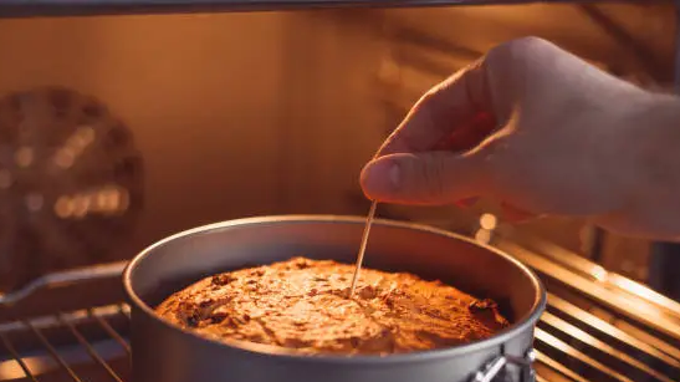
[request] How long would the cake be if I held it up to a ruler?
[reply] Approx. 168mm.
[request] What's the depth to the cake?
[reply] Approx. 742mm.
